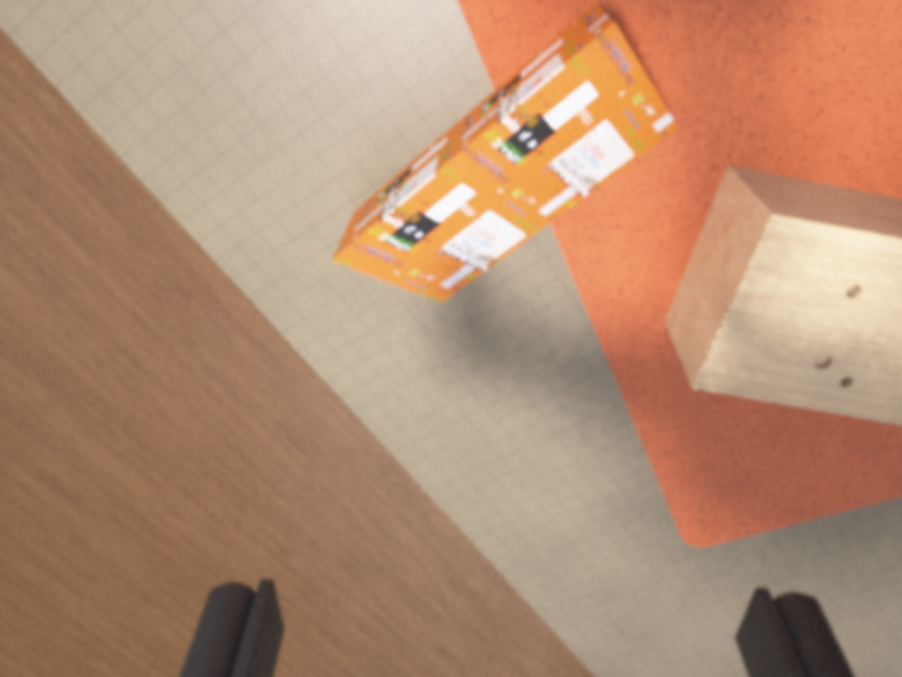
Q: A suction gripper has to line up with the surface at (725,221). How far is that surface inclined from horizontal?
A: 90 degrees
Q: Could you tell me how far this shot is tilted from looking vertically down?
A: 32 degrees
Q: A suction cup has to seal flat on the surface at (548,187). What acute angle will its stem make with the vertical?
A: 40 degrees
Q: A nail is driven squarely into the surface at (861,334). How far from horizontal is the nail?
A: 90 degrees
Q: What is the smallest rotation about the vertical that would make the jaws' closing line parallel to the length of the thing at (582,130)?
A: 41 degrees
